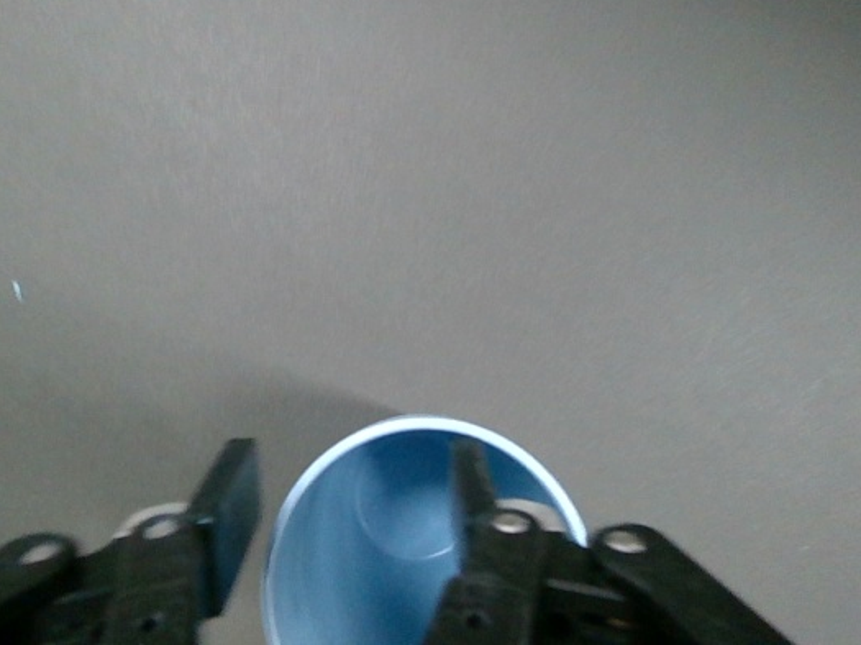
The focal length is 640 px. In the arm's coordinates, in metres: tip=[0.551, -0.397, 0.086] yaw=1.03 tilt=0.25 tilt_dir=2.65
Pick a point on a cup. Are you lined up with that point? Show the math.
Cup: pixel (364, 545)
Where the gripper would land: (369, 456)
Error right in the image: about -0.001 m
Error up in the image: about -0.029 m
Image right, in the arm's axes = (cos(yaw), sin(yaw)) = (cos(1.03), sin(1.03)) = (0.515, 0.857)
Image up, in the arm's axes = (-sin(yaw), cos(yaw)) = (-0.857, 0.515)
Move = error right * image right + error up * image up = -0.001 * (0.515, 0.857) + (-0.029) * (-0.857, 0.515) = (0.024, -0.016) m
New position = tip + move = (0.551, -0.397) + (0.024, -0.016) = (0.575, -0.413) m
Length of the move = sqrt(0.024^2 + (-0.016)^2) = 0.029 m
Lined up (within 0.02 m)? 0.029 >= 0.02, so no
